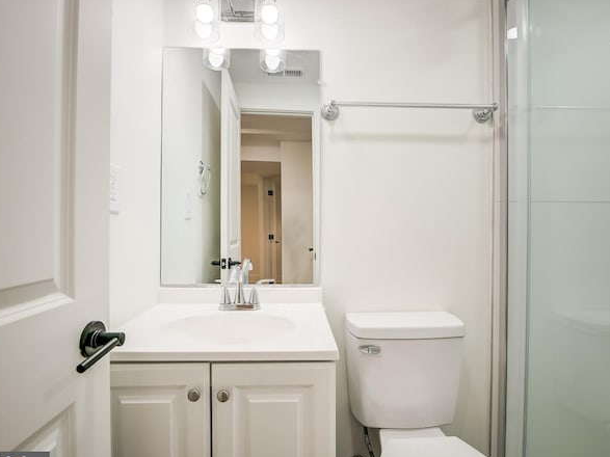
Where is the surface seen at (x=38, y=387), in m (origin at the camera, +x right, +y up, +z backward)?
(-0.37, -0.22, -0.43)

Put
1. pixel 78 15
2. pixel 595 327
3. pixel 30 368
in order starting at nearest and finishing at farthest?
pixel 30 368
pixel 78 15
pixel 595 327

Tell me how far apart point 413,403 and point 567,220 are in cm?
81

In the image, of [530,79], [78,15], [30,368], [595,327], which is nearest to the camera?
[30,368]

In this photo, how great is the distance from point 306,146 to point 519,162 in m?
0.84

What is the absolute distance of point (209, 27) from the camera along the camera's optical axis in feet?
3.94

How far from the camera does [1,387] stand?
37cm

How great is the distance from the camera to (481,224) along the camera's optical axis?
1338 mm

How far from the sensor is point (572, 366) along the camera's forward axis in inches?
39.1

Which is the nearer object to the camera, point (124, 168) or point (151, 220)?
point (124, 168)

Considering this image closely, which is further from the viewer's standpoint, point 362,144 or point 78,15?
point 362,144

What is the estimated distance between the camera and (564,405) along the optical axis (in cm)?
101

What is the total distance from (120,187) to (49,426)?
70 centimetres

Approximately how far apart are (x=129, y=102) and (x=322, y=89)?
735 millimetres

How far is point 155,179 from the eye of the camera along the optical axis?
48.0 inches

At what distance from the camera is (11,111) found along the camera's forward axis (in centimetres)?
39

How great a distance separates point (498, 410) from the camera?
1.31m

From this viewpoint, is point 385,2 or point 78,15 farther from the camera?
point 385,2

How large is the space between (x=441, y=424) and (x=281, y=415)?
0.70 meters

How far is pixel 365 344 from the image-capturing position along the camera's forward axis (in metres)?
1.13

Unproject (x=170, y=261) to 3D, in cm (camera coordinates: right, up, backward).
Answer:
(-56, -14, -127)

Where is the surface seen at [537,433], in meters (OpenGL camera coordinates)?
(0.84, -0.74, -1.12)

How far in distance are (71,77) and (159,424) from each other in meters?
0.81
